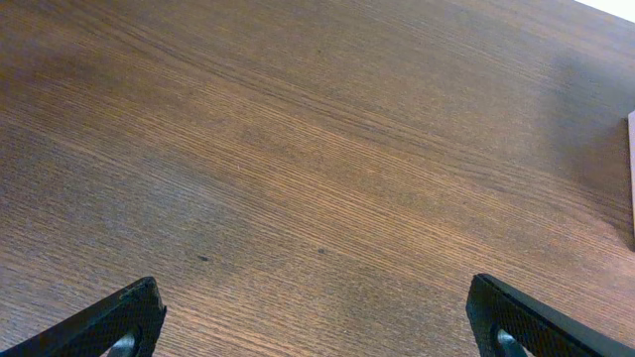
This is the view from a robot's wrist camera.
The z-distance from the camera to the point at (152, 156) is 22.4 cm.
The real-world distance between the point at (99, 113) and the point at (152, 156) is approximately 5.4 cm.
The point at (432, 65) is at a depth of 33.7 cm.
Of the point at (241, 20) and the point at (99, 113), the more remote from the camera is the point at (241, 20).
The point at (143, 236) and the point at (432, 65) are 30.8 cm apart.
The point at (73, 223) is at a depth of 19.1 cm.
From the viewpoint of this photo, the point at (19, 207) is 19.0 cm away.
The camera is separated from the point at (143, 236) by 19.5 cm.
